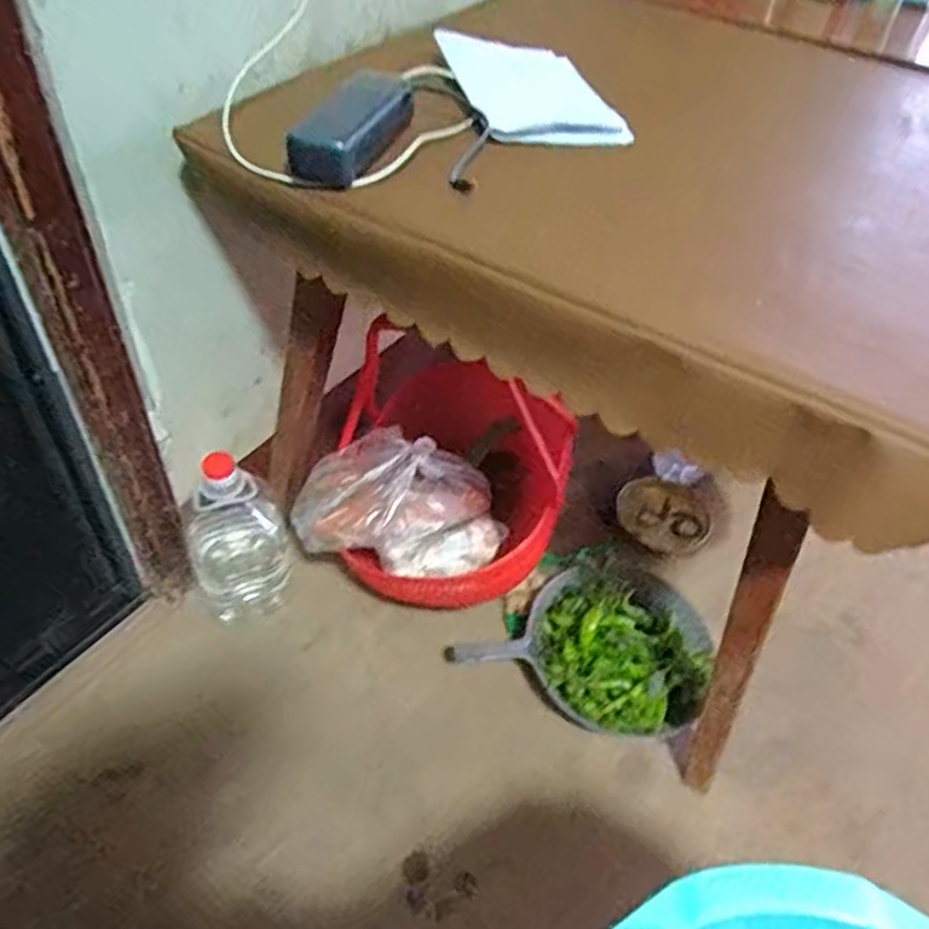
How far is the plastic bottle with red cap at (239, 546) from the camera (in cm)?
94.3
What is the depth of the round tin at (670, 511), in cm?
119.7
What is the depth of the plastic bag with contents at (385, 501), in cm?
99.1
